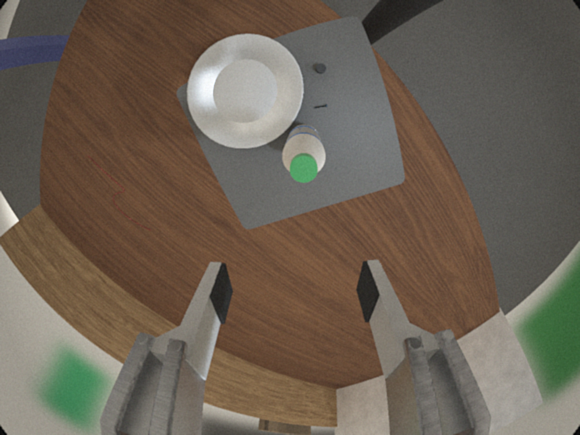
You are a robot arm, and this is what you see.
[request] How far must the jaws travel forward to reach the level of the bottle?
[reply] 0.145 m in the pointing direction.
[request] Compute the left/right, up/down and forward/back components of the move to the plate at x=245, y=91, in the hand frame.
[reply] Looks like 0.081 m to the left, 0.104 m up and 0.314 m forward.
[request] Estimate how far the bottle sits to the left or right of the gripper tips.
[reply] 0.011 m to the right or so.
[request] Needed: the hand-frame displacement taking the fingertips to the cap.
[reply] Move 0.045 m to the right, 0.140 m up and 0.293 m forward.
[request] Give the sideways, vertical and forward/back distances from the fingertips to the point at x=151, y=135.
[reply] That's 0.292 m to the left, 0.042 m up and 0.331 m forward.
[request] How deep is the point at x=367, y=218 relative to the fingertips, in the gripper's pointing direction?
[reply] 0.311 m or so.
